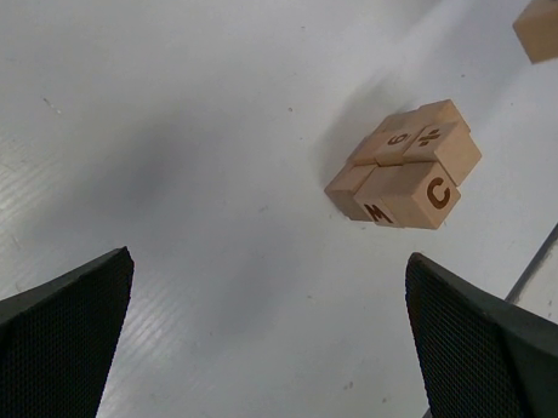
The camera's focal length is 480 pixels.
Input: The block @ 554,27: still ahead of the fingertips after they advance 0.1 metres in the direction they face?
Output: Yes
